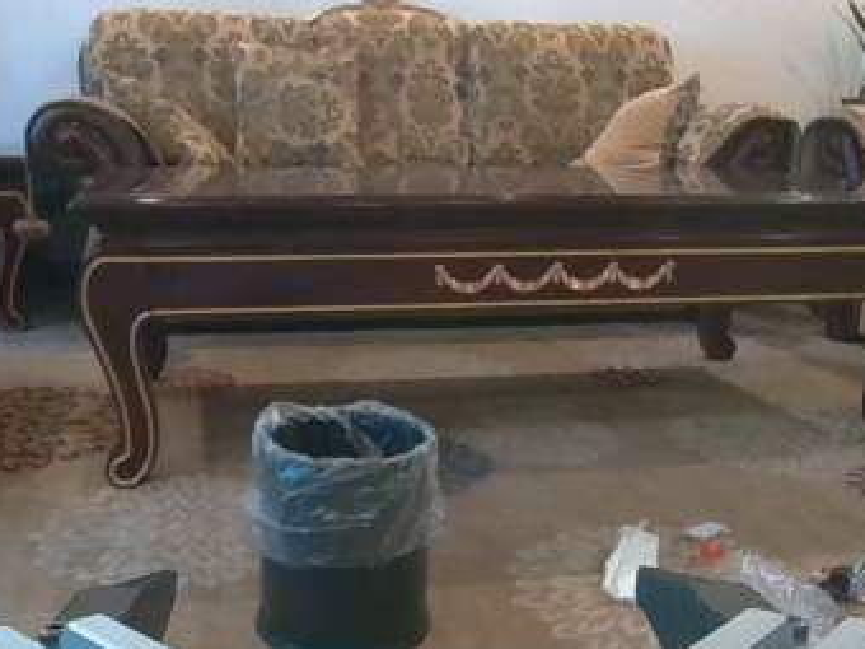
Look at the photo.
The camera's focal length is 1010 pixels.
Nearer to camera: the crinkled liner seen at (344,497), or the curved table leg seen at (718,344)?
crinkled liner
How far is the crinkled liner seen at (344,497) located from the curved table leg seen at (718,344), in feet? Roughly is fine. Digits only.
6
